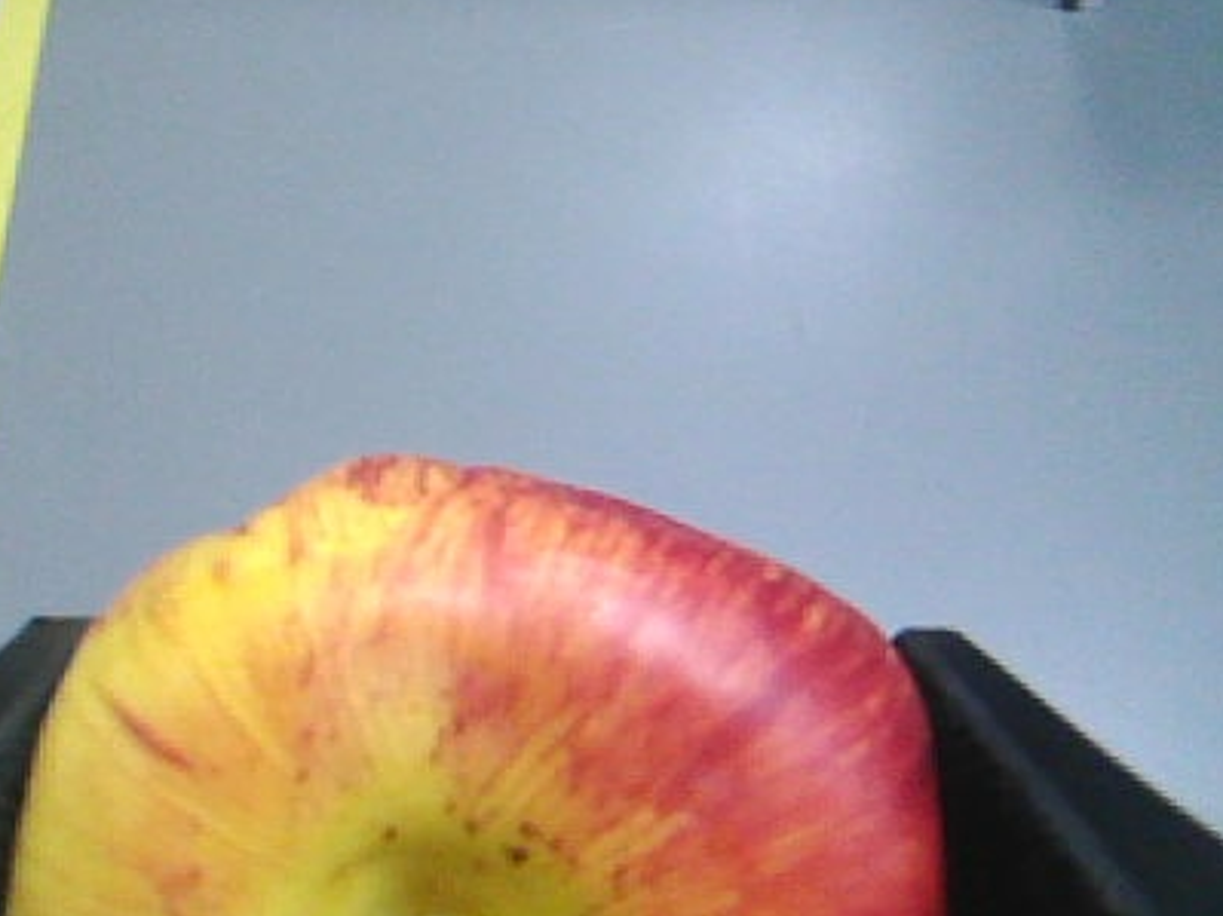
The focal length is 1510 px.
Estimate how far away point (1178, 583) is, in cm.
114.4
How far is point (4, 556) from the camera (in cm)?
128.8
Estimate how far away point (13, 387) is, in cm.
136.5
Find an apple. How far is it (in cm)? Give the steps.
Location: (476, 804)
Endpoints: (26, 798), (936, 798)
Apparent size = 936 - 26 = 910 px
Physical size ≈ 5.9 cm
Depth = focal length × physical size / apparent size = 1510 × 5.9 / 910 = 9.8 cm
